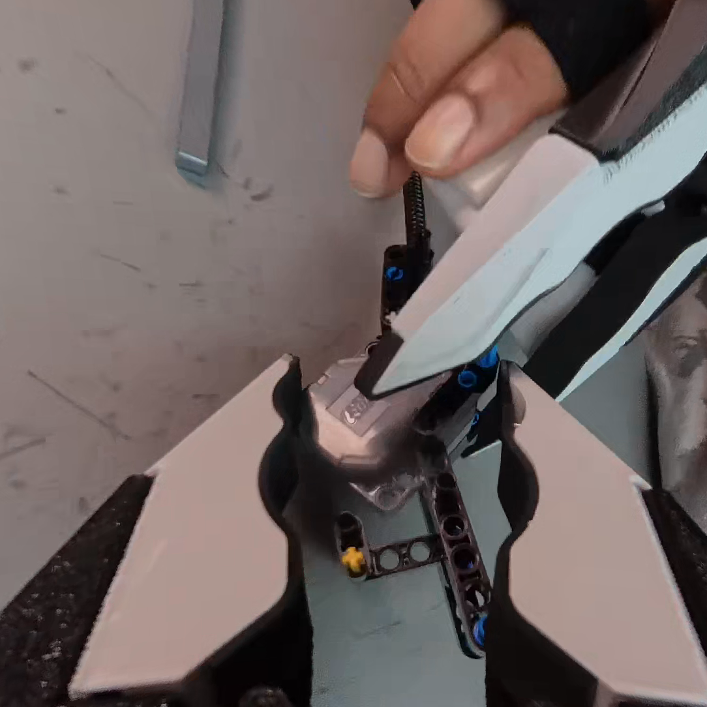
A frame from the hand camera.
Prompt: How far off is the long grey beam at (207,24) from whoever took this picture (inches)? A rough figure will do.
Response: 7

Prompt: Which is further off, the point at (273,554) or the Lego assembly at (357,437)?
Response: Lego assembly at (357,437)

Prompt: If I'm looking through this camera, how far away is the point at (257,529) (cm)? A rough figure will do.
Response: 8

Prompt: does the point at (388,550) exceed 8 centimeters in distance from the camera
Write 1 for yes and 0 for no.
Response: 1

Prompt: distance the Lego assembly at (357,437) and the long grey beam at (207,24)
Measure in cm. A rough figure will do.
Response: 14

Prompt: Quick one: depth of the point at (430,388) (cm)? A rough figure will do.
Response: 14

